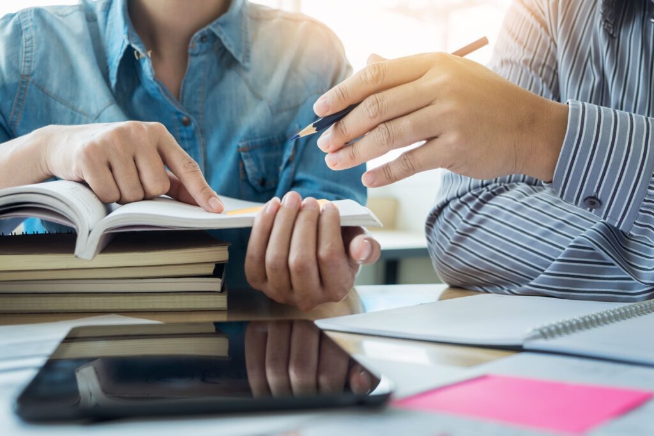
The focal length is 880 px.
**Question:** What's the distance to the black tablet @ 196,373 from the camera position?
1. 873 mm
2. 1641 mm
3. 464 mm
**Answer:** 3. 464 mm

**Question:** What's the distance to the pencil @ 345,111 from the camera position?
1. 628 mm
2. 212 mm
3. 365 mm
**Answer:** 1. 628 mm

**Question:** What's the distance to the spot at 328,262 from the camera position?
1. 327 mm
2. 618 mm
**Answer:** 2. 618 mm

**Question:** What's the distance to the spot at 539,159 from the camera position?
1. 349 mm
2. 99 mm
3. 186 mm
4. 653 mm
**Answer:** 4. 653 mm

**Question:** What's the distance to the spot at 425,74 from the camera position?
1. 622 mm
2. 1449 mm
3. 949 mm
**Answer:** 1. 622 mm

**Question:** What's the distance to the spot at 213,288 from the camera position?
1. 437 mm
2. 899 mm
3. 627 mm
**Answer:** 3. 627 mm

